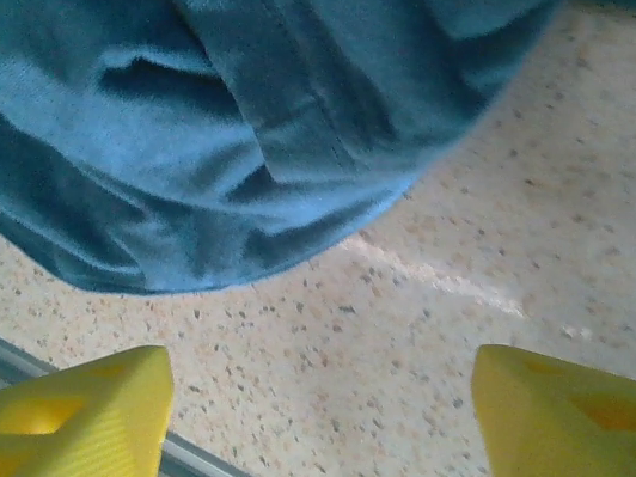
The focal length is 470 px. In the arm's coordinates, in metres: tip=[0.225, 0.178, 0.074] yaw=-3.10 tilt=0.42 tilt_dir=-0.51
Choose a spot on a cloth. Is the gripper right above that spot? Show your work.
Cloth: pixel (230, 81)
Going straight down, the gripper lands at: (390, 256)
Offset right in the image ≈ -0.027 m
Offset up in the image ≈ 0.055 m
Image right, in the arm's axes = (cos(yaw), sin(yaw)) = (cos(-3.10), sin(-3.10)) = (-0.999, -0.042)
Image up, in the arm's axes = (-sin(yaw), cos(yaw)) = (0.042, -0.999)
Move = offset right · image right + offset up · image up = -0.027 · (-0.999, -0.042) + 0.055 · (0.042, -0.999) = (0.029, -0.054) m
Target = tip + move = (0.225, 0.178) + (0.029, -0.054) = (0.254, 0.124) m
Distance to move = √(0.029² + (-0.054)²) = 0.061 m
Lined up (within 0.02 m)? 0.061 ≥ 0.02, so no
